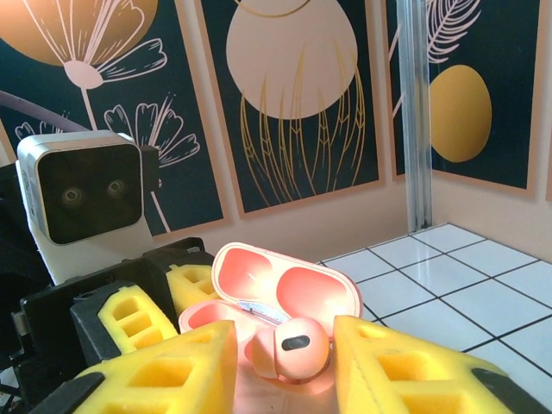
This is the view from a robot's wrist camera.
Which of the earbud at [291, 349] or the lid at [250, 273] has the larger y coordinate if y increases downward in the image?
=> the earbud
Reading the picture downward from its upper edge, which comes last, the earbud at [291, 349] or the lid?
=> the earbud
